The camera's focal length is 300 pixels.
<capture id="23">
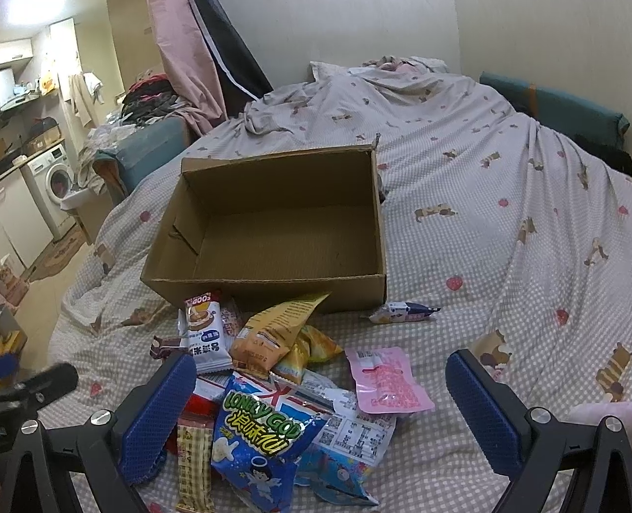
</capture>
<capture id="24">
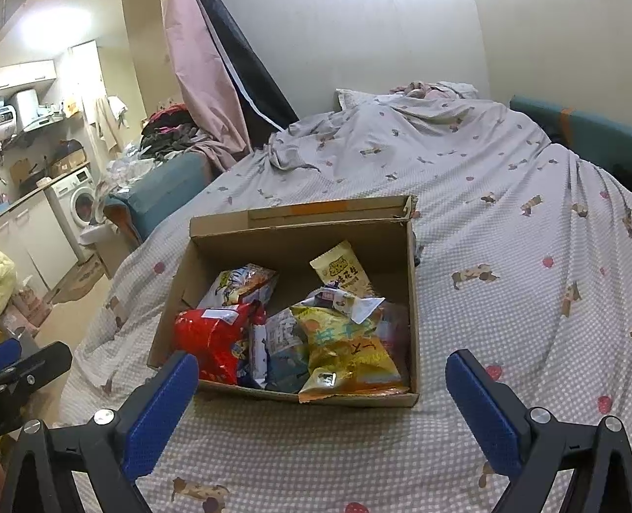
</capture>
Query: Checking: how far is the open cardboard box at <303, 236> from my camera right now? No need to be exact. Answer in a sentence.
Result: The range from the camera to the open cardboard box at <303, 236> is 350 mm.
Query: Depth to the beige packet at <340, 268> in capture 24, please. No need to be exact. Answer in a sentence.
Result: The depth of the beige packet at <340, 268> in capture 24 is 327 mm.
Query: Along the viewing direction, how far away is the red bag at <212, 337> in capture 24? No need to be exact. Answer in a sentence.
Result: Along the camera's viewing axis, the red bag at <212, 337> in capture 24 is 274 mm out.
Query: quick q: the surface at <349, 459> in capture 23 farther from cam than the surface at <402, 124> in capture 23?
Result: No.
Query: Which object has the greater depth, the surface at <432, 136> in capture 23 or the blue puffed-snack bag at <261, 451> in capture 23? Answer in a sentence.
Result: Looking at the surface at <432, 136> in capture 23 and the blue puffed-snack bag at <261, 451> in capture 23, the one further back is the surface at <432, 136> in capture 23.
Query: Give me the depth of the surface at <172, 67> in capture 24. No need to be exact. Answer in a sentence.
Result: The z-distance from the camera to the surface at <172, 67> in capture 24 is 887 mm.
